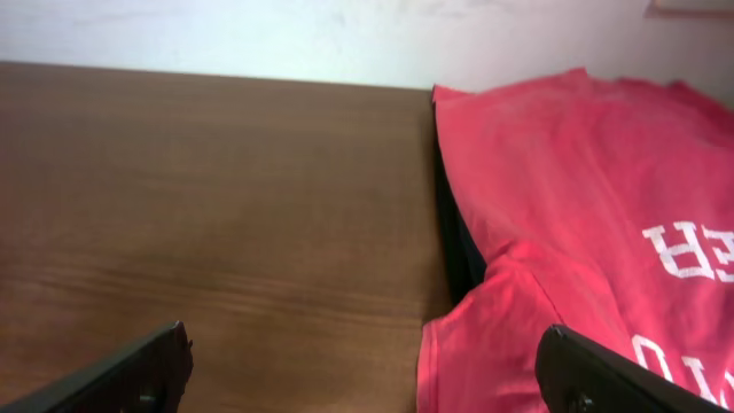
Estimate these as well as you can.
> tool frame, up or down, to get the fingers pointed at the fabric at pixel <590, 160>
down
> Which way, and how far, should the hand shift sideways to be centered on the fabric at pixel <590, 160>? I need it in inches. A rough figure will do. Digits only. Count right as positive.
9
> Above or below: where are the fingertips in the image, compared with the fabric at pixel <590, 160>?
below
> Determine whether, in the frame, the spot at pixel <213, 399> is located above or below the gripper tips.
below
